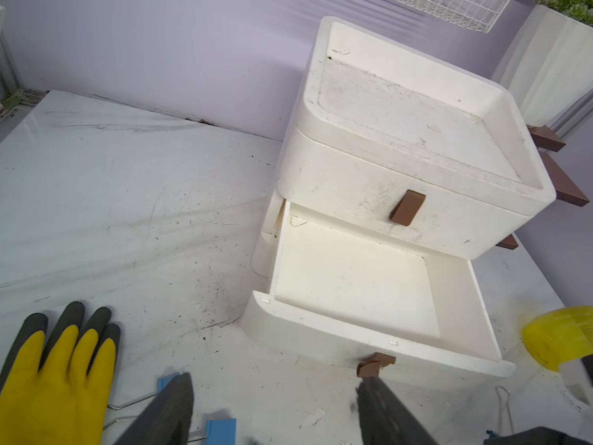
the yellow-and-black rubber glove horizontal offset from tool tip (m): left 0.215
the pulled-out white plastic drawer at pixel (364,293) left-right offset (m): right 0.109
Euclidean distance to the small brown handle at pixel (412,199) from fingertips (m): 0.238
EE-frame vertical error the yellow-and-black rubber glove (m): down 0.171
